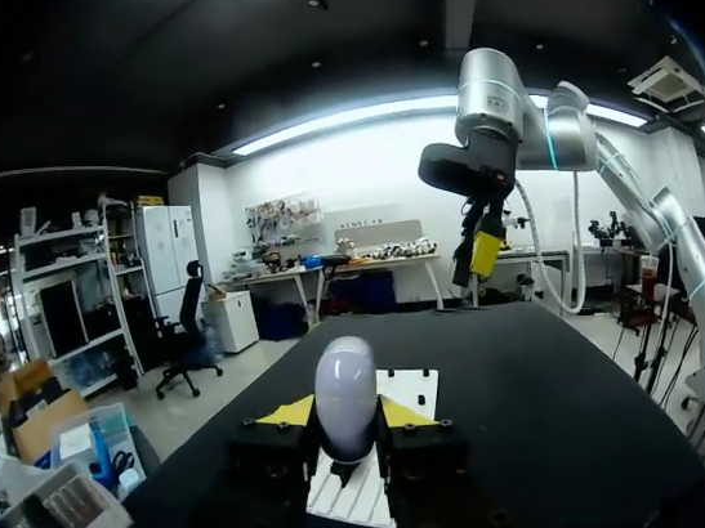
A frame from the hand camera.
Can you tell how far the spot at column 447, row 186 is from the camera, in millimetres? Approximately 307mm.
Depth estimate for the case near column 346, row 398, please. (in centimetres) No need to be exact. Approximately 8cm.
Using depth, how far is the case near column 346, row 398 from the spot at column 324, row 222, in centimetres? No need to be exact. Approximately 342cm.
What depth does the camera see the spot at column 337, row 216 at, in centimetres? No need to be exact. Approximately 338cm.
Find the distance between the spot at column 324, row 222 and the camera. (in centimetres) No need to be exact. Approximately 343cm.
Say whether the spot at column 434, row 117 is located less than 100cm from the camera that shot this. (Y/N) N.
